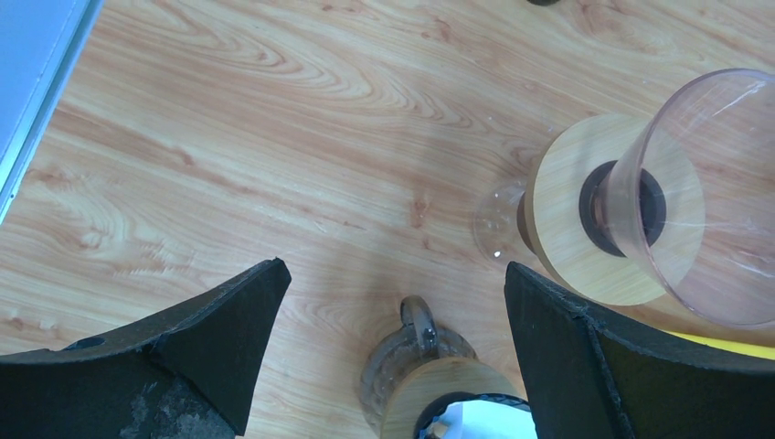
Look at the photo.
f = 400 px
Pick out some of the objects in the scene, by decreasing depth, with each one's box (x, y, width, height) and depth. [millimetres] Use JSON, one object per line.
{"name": "round wooden stand", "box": [380, 358, 135, 81], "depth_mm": 254}
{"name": "black round object", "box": [579, 161, 87, 96], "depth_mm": 246}
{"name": "round wooden stand", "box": [524, 114, 181, 191], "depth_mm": 235}
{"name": "black round object", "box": [412, 391, 118, 47], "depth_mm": 193}

